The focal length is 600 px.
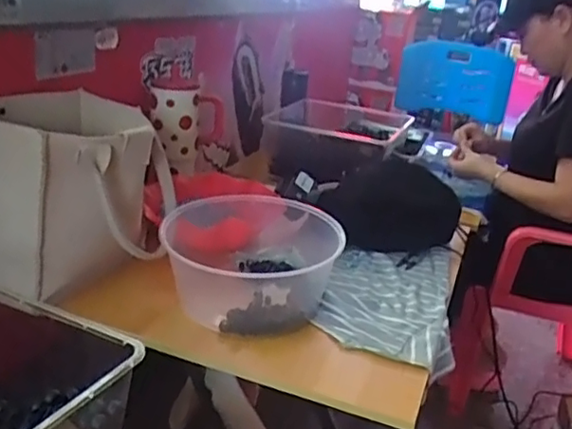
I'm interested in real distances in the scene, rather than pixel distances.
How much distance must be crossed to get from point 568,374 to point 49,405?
1536mm

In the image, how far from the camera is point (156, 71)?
1113 mm

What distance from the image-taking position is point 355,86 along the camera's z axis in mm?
2319

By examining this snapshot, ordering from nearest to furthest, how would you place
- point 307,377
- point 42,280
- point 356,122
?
1. point 307,377
2. point 42,280
3. point 356,122

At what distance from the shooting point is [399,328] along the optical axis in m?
0.76

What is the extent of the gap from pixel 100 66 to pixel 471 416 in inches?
40.88

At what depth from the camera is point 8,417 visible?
55.6 centimetres

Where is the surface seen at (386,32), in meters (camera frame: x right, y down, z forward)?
(0.395, -0.712, 2.349)

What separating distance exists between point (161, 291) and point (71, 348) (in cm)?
12.2

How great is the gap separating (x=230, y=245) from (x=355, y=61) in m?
1.57

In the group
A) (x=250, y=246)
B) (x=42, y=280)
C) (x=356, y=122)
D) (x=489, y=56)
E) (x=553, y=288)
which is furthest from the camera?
(x=489, y=56)

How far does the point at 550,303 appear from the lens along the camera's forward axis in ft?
4.43

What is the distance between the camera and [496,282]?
4.281 feet

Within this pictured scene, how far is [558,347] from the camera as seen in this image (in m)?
1.71

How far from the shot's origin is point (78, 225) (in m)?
0.72

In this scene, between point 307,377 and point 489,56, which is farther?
point 489,56

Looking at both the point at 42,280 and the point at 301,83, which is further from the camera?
the point at 301,83

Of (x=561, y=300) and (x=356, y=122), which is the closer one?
(x=561, y=300)

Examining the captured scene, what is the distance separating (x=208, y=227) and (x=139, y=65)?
1.141 feet

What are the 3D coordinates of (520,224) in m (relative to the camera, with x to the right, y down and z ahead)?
(0.512, 0.022, 1.303)

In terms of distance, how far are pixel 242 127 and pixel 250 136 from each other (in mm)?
40

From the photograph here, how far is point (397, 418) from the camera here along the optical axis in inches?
23.95

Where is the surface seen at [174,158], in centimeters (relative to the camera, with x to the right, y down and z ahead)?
(-20.3, -10.3, 109.8)
